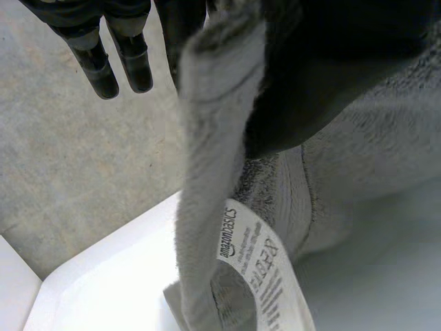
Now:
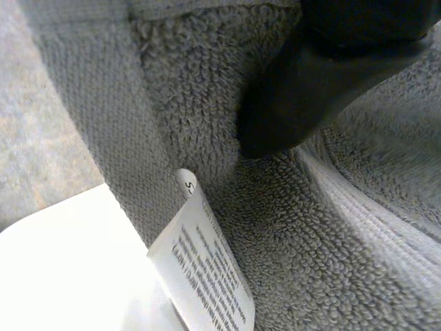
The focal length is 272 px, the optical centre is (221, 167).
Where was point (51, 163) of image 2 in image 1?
[77, 217]
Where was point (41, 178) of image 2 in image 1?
[70, 230]
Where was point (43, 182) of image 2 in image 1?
[72, 233]
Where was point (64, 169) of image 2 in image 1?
[87, 220]
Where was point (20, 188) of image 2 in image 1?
[55, 241]
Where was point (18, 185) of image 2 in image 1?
[53, 238]
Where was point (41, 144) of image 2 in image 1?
[67, 202]
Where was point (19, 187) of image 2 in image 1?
[54, 240]
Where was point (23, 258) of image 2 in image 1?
[67, 298]
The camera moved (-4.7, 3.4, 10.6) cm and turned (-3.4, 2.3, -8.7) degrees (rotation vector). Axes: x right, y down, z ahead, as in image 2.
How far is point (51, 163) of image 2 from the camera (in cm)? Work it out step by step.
Match in image 1: (77, 217)
Lens distortion: small
Corrected for the turn = (77, 217) rotated by (3.4, -2.3, 8.7) degrees = (59, 178)
Disparity in y = 178 - 163 = 15 px
Pixels from centre = 178 - 167 = 11 px
Depth = (focal length * move down - pixels from centre * move ahead) / disparity = (272 * 3.4 - 11 * 10.6) / 15 = (924.8 - 116.6) / 15 = 808.2 / 15 = 53.9 cm
